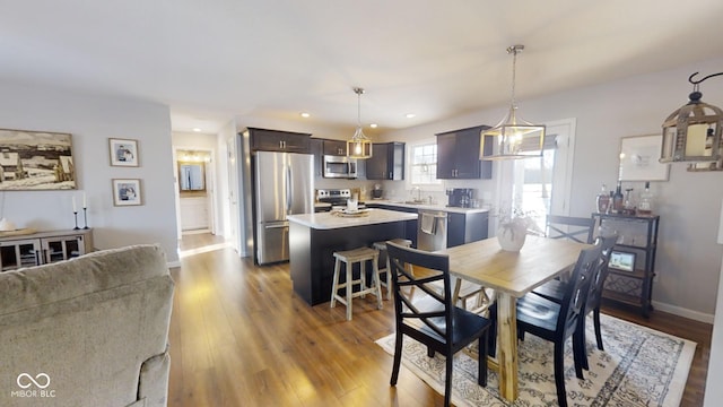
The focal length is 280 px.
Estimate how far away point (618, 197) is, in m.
2.94
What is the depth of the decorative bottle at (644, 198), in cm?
290.8
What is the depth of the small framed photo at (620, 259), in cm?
294.7
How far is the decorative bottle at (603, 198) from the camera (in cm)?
303.1
